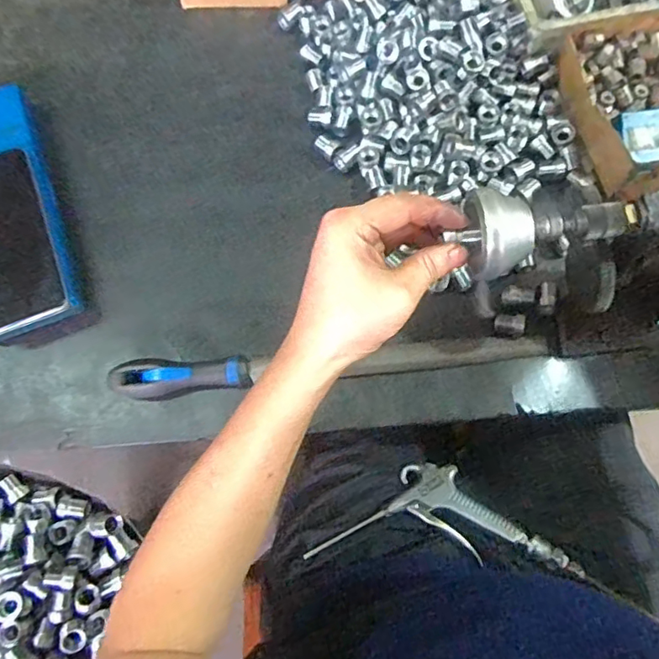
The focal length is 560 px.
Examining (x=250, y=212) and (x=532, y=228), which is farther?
(x=250, y=212)

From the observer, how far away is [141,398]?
1.511 ft

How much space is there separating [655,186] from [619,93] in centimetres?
10.8

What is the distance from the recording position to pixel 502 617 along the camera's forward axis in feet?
1.566

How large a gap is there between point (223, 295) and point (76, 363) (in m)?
0.142

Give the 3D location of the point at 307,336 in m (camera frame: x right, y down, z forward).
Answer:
(-0.012, 0.004, 0.312)

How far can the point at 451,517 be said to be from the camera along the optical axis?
0.534 m

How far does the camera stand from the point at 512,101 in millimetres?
536

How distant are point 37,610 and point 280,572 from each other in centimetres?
21.5

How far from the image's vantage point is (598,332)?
0.469 meters

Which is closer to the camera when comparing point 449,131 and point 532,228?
point 532,228

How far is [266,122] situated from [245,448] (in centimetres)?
37.6

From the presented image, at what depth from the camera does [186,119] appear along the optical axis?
568 mm

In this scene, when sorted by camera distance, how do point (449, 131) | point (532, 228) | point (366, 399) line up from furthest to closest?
1. point (449, 131)
2. point (366, 399)
3. point (532, 228)

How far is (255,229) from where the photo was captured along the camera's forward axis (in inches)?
20.40

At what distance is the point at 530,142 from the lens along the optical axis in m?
0.527

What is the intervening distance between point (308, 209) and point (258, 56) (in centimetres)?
20.1

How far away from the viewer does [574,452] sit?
0.522m

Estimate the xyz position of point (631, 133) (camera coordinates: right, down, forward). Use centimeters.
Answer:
(27.6, -17.9, 50.8)

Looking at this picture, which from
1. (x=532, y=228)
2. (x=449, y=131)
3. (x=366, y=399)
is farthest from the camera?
(x=449, y=131)

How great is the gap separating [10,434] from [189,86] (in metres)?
0.387

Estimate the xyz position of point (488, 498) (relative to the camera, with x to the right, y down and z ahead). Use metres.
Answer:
(0.154, 0.164, 0.538)
